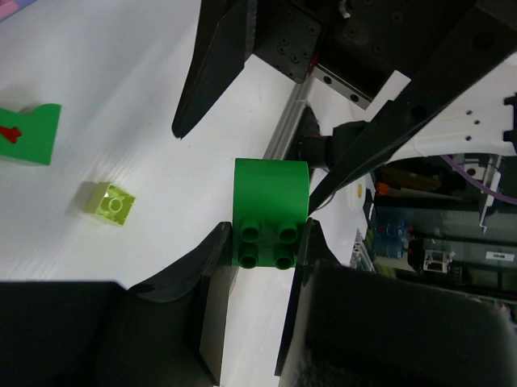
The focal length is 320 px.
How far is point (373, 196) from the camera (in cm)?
112.0
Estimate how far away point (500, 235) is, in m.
3.887
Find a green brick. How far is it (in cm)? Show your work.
Location: (110, 203)
Endpoints: (92, 195), (128, 211)
Size in pixels = sqrt((128 - 92)^2 + (211 - 195)^2) = 39 px
True size ≈ 3.4 cm
Depth = focal length * true size / size in pixels = 320 * 3.4 / 39 = 27.9 cm
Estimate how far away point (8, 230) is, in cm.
23.9
